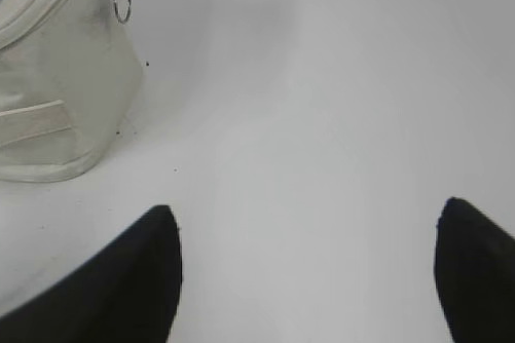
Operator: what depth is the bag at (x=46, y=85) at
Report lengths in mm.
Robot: About 305 millimetres.
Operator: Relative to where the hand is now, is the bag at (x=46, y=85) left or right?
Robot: Left.
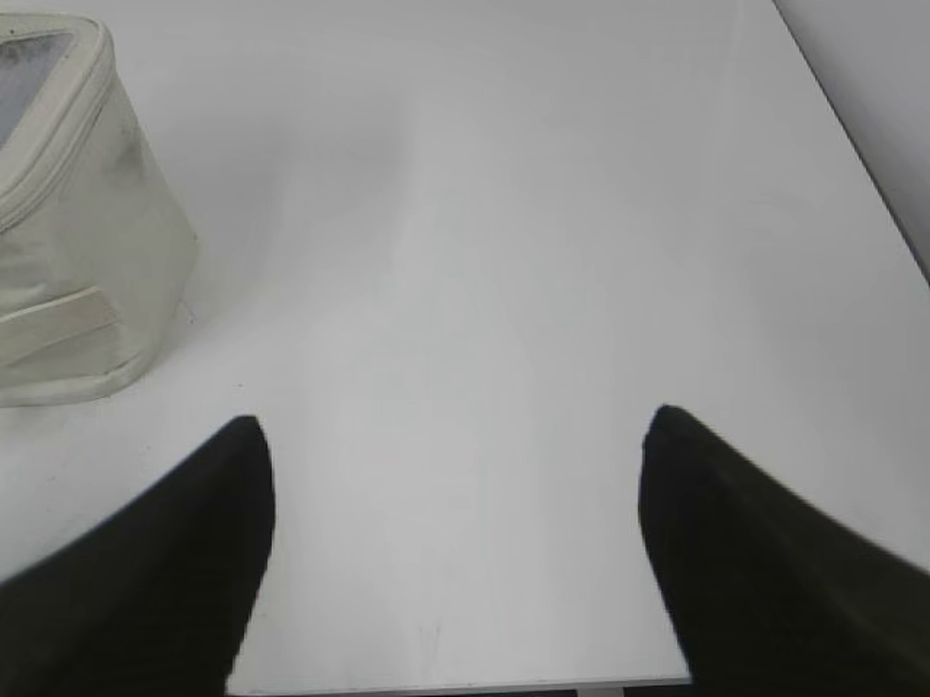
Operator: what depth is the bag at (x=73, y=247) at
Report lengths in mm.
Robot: About 304 millimetres.
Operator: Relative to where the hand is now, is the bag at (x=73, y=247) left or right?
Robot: Left.
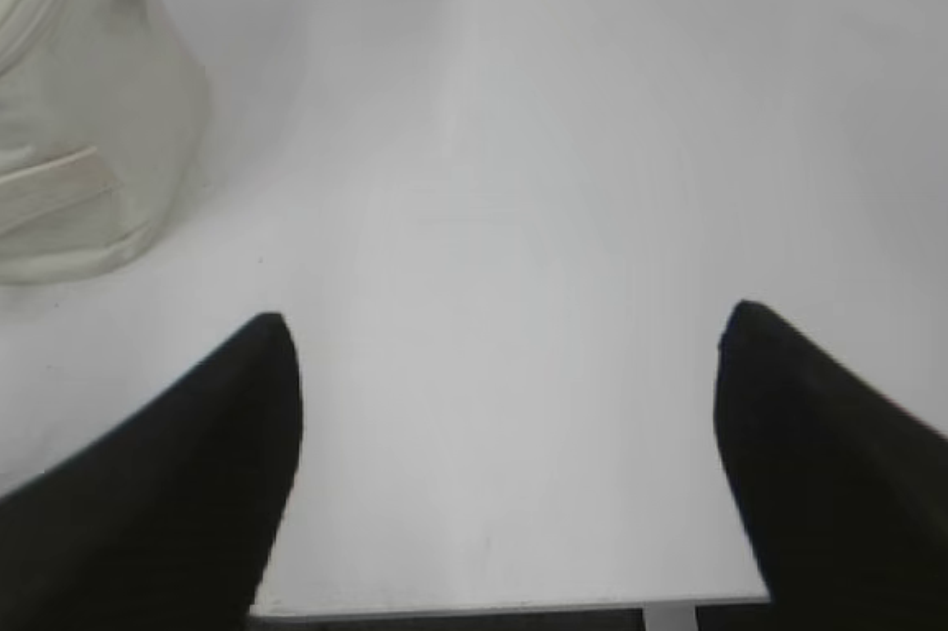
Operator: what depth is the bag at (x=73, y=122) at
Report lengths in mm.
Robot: About 306 millimetres.
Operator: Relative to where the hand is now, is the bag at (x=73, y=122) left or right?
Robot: Left.
